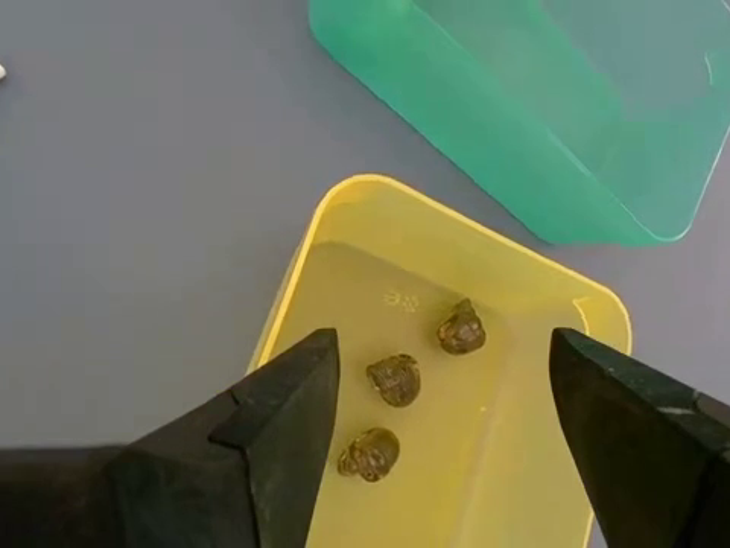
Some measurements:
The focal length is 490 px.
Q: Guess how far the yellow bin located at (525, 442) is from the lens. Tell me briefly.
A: 0.201 metres.
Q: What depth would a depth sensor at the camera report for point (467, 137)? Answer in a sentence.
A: I'd estimate 0.207 metres.
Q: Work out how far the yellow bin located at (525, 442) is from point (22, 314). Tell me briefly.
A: 0.191 metres
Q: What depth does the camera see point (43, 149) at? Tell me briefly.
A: 0.179 metres from the camera.
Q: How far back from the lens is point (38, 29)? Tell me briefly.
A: About 0.182 metres.
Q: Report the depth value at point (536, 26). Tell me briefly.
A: Somewhere near 0.260 metres.
